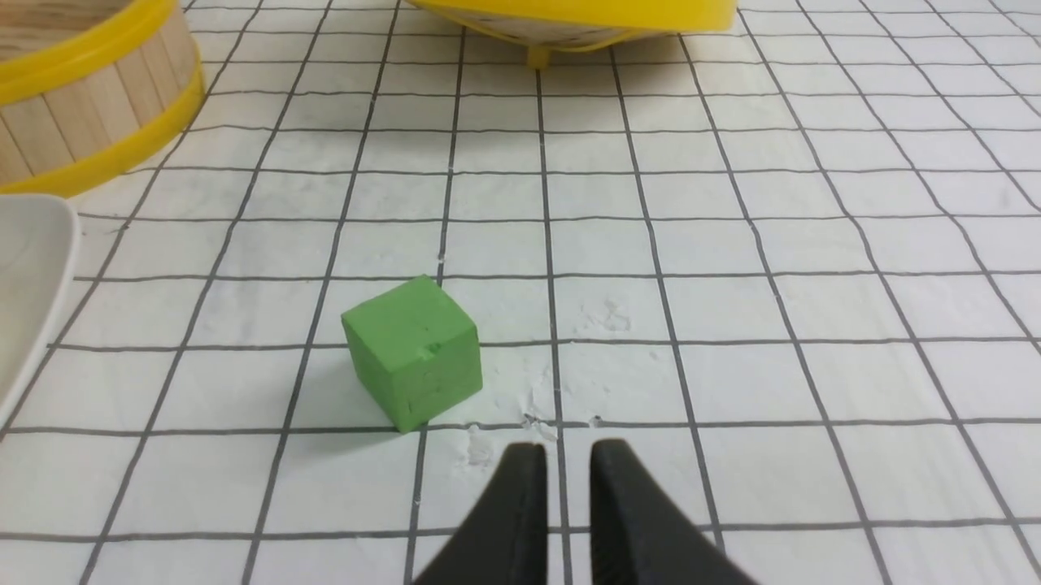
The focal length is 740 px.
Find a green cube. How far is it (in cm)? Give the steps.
Position in the image: (410, 330)
Edges: (383, 294), (449, 407)
Span in pixels = √((449 − 383)² + (407 − 294)²) = 131 px
Actual span ≈ 4.4 cm
Distance = focal length × actual span ÷ span in pixels = 740 × 4.4 ÷ 131 = 24.9 cm
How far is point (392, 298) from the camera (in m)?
0.245
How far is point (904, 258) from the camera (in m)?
0.314
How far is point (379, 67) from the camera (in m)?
0.448
